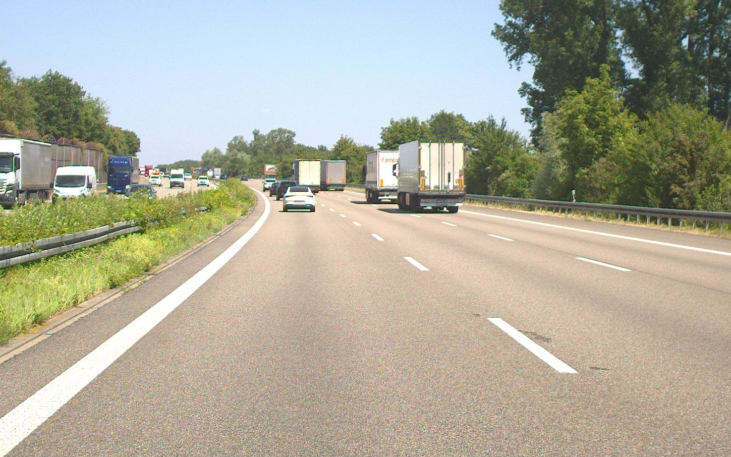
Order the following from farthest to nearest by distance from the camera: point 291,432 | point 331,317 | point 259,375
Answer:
point 331,317 > point 259,375 > point 291,432

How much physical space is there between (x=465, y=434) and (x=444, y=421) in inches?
25.7

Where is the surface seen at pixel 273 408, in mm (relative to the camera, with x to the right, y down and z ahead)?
(-637, 1230, 11897)

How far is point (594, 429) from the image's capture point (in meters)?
10.9

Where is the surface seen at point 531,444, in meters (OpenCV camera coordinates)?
(1.00, 1.29, 10.41)

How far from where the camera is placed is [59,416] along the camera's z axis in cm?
1144

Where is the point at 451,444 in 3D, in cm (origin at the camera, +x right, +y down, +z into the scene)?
(51, 127, 1028)

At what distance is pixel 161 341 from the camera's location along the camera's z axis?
16.9m

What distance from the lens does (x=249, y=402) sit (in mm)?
12275

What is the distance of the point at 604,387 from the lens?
13320mm

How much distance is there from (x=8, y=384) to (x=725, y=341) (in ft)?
24.5

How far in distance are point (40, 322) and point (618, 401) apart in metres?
7.74

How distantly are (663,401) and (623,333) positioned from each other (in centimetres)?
567

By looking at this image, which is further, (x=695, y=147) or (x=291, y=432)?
(x=695, y=147)

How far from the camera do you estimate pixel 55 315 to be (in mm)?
18968

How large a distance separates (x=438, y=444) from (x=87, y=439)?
6.97ft

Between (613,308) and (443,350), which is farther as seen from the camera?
(613,308)

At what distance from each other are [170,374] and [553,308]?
857 cm

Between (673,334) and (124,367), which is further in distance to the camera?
(673,334)

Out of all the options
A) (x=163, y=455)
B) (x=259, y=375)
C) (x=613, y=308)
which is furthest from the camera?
(x=613, y=308)

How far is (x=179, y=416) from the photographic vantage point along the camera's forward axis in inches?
455

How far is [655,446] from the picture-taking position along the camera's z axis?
10287 millimetres

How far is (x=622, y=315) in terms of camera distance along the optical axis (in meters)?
20.7
